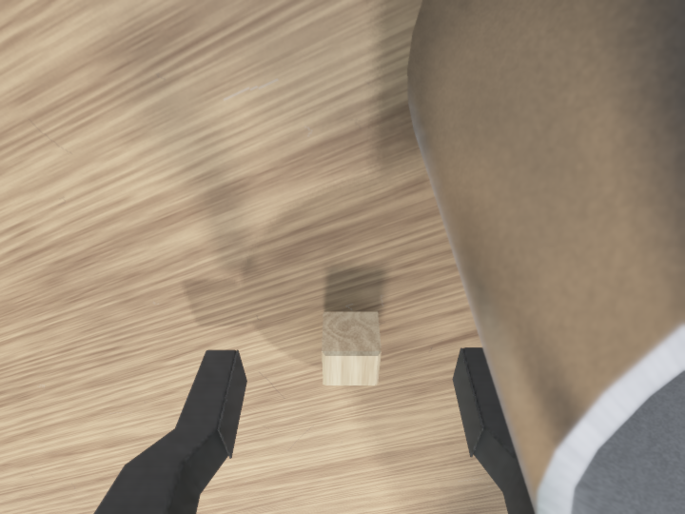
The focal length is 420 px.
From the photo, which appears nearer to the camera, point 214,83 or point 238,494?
point 214,83

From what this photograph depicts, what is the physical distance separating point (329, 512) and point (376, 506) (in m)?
0.033

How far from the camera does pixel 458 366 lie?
0.133m

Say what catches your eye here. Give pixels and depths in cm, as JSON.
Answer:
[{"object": "block", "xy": [351, 348], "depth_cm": 14.1}]

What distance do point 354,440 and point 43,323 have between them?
153 mm

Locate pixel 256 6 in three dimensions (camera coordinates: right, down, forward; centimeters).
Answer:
(-1.9, -5.4, 9.1)

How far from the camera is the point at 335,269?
142 mm

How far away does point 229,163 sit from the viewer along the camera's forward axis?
0.116 metres

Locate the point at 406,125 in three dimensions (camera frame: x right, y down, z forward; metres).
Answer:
(0.017, -0.034, 0.109)

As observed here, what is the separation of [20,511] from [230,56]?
34.8cm

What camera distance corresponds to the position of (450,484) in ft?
0.851

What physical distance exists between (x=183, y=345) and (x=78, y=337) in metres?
0.040

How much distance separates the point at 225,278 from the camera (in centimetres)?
14.4

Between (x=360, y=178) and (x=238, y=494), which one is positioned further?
(x=238, y=494)

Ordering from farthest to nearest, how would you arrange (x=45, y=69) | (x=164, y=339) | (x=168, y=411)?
(x=168, y=411), (x=164, y=339), (x=45, y=69)

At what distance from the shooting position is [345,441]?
0.728 feet

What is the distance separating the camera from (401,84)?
102mm

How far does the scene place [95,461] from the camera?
0.774 ft
